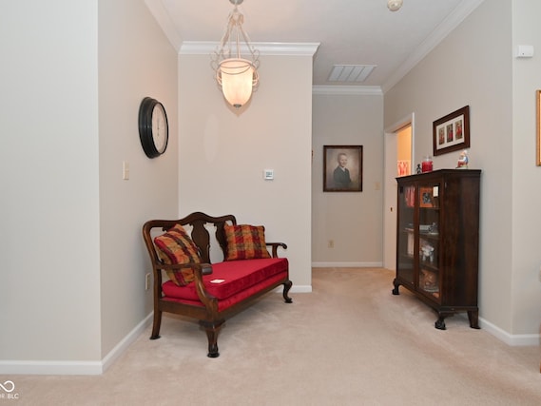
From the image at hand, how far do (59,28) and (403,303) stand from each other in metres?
3.62

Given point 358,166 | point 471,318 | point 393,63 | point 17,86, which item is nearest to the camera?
point 17,86

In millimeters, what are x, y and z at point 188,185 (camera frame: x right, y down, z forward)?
(-912, -192, 3875)

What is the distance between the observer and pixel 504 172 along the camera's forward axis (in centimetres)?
251

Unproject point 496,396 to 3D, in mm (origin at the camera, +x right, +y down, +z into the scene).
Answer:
(1213, 1039, 1801)

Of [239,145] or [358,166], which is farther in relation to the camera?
[358,166]

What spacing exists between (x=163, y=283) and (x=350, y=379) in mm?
1588

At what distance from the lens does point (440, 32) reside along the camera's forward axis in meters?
3.35

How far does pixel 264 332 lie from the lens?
2.76 meters

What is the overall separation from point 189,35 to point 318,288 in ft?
10.3

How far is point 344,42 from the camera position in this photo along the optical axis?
12.2 ft

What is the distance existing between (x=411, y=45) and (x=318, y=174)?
2.20 metres

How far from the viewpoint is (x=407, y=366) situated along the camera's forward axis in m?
2.15

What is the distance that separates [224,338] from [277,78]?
2746 millimetres

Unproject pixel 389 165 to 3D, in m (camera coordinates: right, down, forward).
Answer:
(1.82, -0.57, 5.20)

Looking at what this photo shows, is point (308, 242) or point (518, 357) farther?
point (308, 242)

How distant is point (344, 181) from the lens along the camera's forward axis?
5297mm

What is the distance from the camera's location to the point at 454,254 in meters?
2.78

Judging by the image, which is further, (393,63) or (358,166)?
(358,166)

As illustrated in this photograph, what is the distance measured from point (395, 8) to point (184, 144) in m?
2.44

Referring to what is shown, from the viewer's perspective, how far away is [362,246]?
530 cm

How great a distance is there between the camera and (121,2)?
2398 mm

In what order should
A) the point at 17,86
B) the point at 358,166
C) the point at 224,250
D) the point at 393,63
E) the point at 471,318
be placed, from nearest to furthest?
the point at 17,86
the point at 471,318
the point at 224,250
the point at 393,63
the point at 358,166
